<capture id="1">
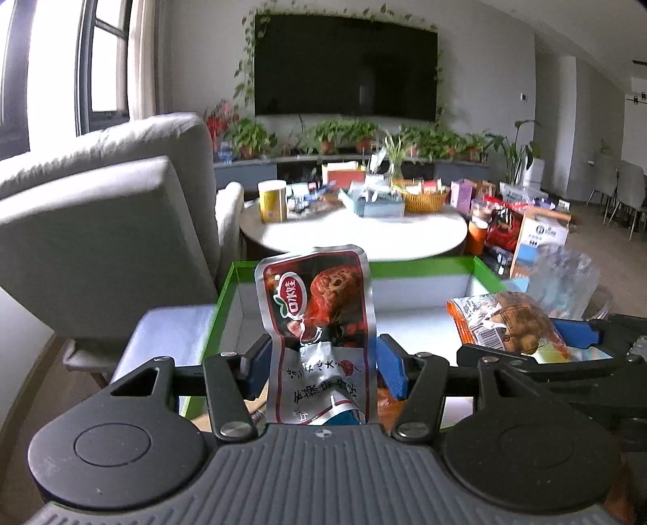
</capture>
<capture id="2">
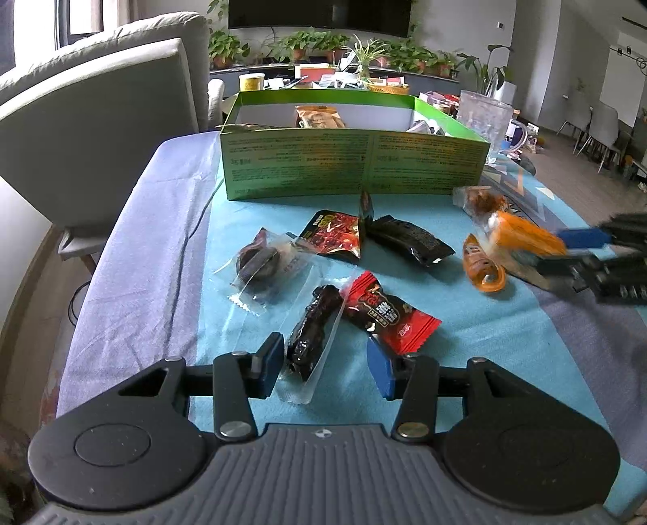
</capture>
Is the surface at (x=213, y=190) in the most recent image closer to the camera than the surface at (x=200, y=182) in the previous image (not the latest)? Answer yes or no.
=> Yes
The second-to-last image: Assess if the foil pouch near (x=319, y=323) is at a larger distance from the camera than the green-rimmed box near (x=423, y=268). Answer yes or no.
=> No
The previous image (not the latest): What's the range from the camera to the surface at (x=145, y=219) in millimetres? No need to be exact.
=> 384
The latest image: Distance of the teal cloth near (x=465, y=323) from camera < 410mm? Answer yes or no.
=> Yes
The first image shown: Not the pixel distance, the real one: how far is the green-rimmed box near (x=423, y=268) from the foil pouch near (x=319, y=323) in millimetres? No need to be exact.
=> 204
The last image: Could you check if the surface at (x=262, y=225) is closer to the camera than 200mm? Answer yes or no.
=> No
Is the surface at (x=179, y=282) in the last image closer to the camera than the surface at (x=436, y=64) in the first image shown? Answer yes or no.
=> Yes
